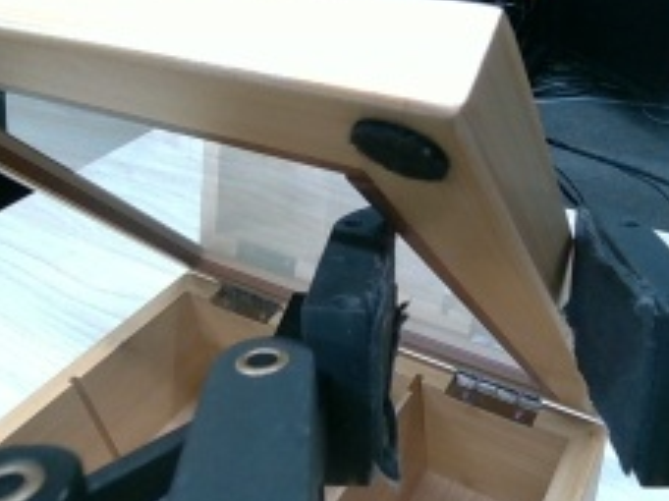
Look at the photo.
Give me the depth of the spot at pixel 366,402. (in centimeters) Roughly 7.6 centimeters.
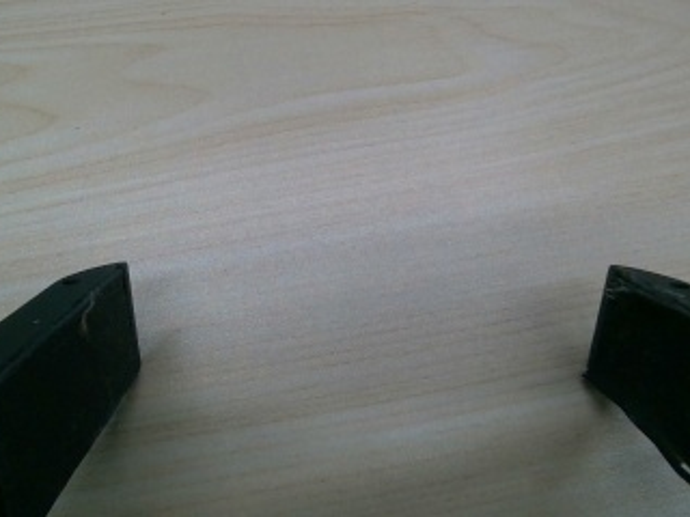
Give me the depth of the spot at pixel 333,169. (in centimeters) Roughly 12.0 centimeters.
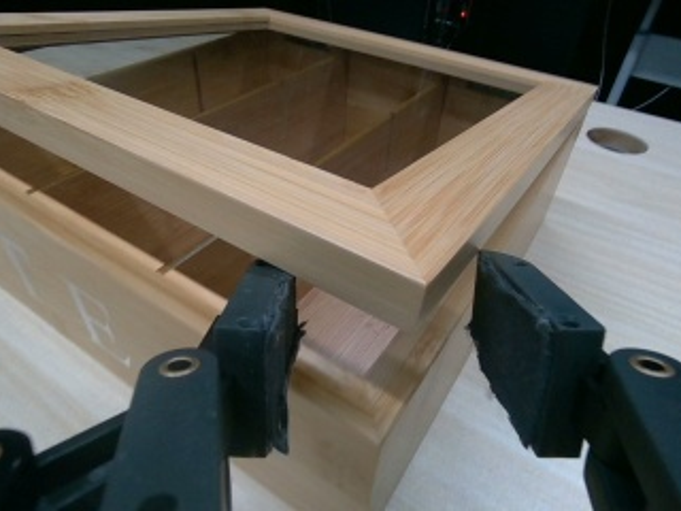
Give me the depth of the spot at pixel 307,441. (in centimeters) Roughly 10.5 centimeters.
